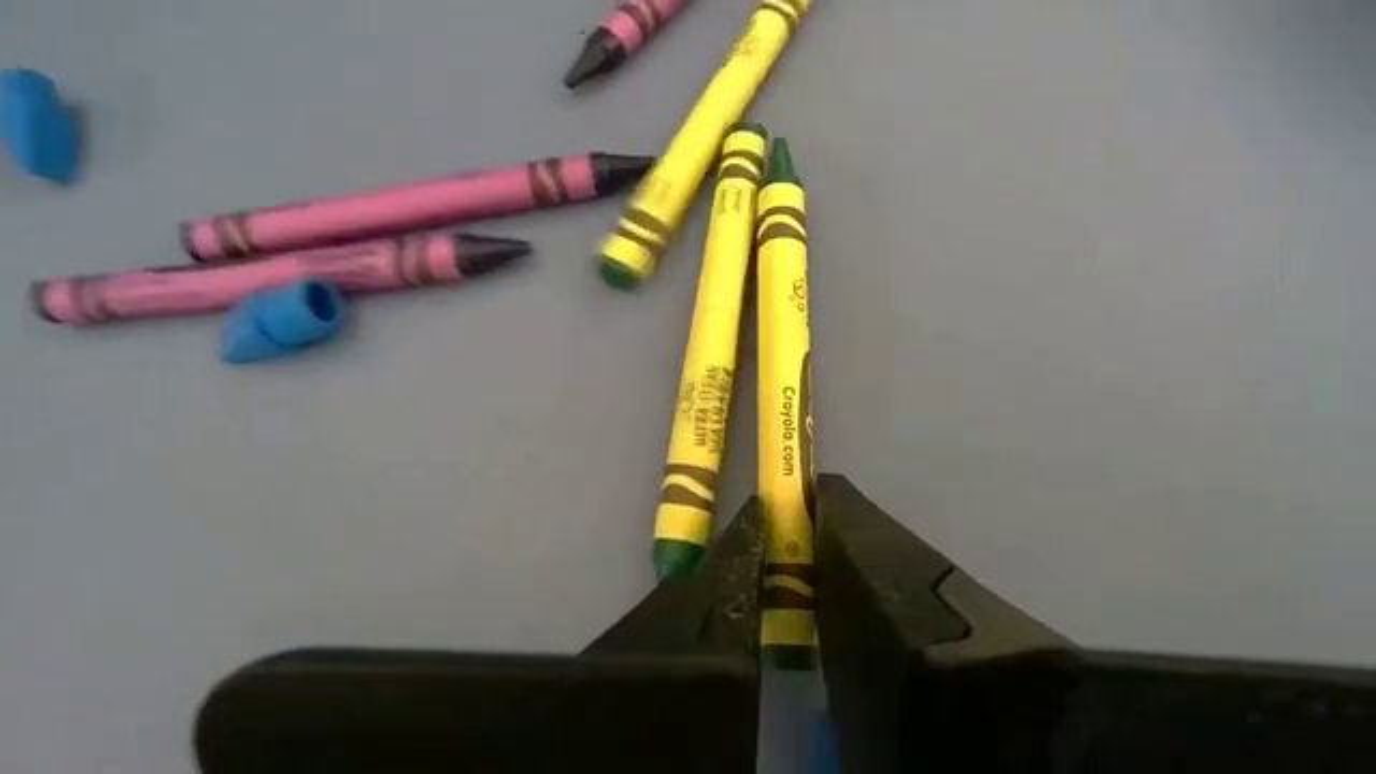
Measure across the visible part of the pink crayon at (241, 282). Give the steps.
Real size ≈ 9.3 cm
Opposite edges: (36, 307), (527, 248)
Size in the image = √((527 − 36)² + (307 − 248)²) = 495 px
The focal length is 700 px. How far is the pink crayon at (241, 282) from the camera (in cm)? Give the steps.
Distance = focal length × real size ÷ size in the image = 700 × 9.3 ÷ 495 = 13.2 cm
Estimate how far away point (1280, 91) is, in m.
0.136
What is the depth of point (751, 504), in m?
0.095
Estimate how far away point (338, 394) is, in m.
0.123
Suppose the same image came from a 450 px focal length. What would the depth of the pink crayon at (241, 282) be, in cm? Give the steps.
Distance = focal length × real size ÷ size in the image = 450 × 9.3 ÷ 495 = 8.5 cm
